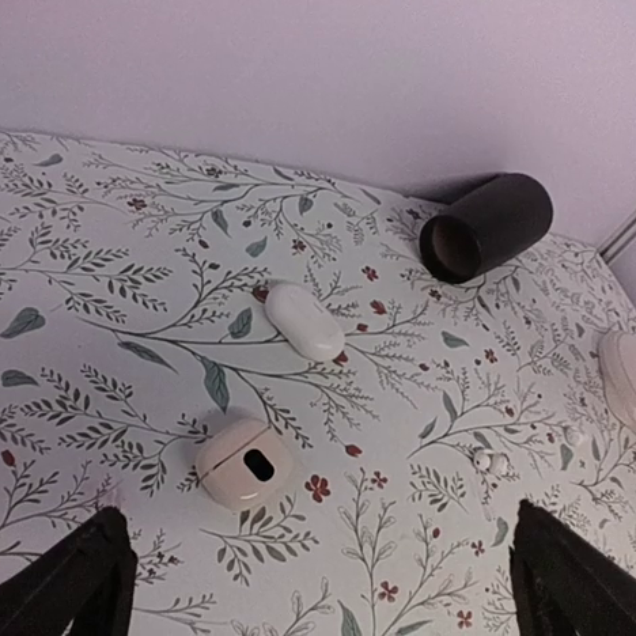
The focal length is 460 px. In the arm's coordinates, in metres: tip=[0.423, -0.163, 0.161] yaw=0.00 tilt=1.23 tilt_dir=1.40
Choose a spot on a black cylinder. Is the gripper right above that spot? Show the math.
Black cylinder: pixel (495, 222)
Going straight down, the gripper lands at: (192, 594)
Offset right in the picture ≈ 0.229 m
Offset up in the picture ≈ 0.336 m
Picture right, in the arm's axes = (cos(yaw), sin(yaw)) = (cos(0.00), sin(0.00)) = (1.000, 0.000)
Picture up, in the arm's axes = (-sin(yaw), cos(yaw)) = (0.000, 1.000)
Move = offset right × picture right + offset up × picture up = 0.229 × (1.000, 0.000) + 0.336 × (0.000, 1.000) = (0.229, 0.336) m
Target = tip + move = (0.423, -0.163) + (0.229, 0.336) = (0.652, 0.173) m
Length of the move = √(0.229² + 0.336²) = 0.407 m
Lined up (within 0.02 m)? 0.407 ≥ 0.02, so no
